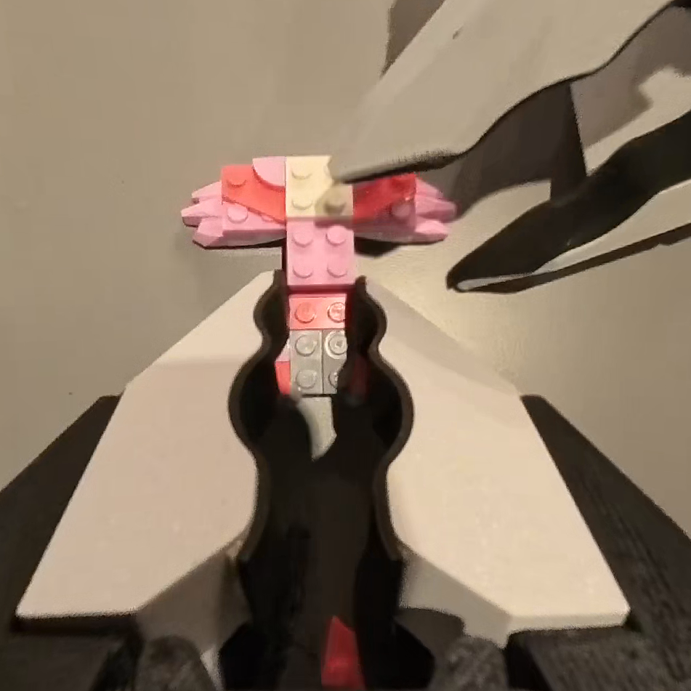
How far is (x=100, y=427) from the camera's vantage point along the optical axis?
3.43 inches

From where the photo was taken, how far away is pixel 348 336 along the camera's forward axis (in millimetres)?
145

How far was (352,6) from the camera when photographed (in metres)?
0.162

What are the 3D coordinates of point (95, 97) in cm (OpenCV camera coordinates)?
(-6.8, -6.7, 15.6)

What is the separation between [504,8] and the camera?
88 mm

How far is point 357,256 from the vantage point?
157mm

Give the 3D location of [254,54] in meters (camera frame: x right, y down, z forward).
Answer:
(-0.026, -0.080, 0.160)

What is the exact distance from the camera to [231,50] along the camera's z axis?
159 mm

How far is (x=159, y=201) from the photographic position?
0.508ft

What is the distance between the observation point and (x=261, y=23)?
0.526 feet

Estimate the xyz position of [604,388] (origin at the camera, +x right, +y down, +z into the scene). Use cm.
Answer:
(6.8, 1.1, 15.7)

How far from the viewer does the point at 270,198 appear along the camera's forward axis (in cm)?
14.3
